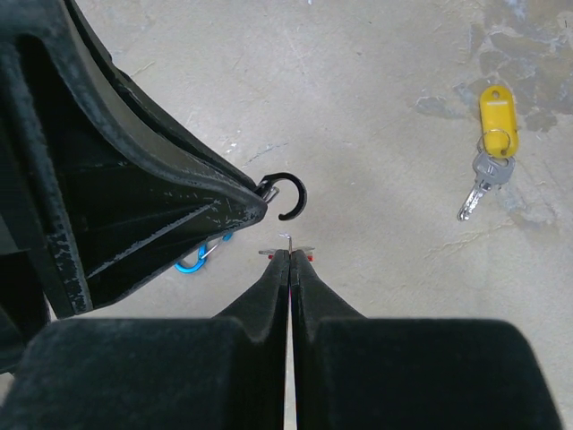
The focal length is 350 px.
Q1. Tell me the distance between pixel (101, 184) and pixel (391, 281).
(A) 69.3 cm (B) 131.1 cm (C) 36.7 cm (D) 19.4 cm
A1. D

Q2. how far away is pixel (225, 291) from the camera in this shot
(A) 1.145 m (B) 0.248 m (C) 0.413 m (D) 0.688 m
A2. B

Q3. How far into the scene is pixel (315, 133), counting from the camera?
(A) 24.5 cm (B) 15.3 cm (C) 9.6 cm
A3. A

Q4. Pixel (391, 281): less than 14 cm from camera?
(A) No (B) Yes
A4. A

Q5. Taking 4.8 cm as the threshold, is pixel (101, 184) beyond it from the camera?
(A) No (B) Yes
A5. B

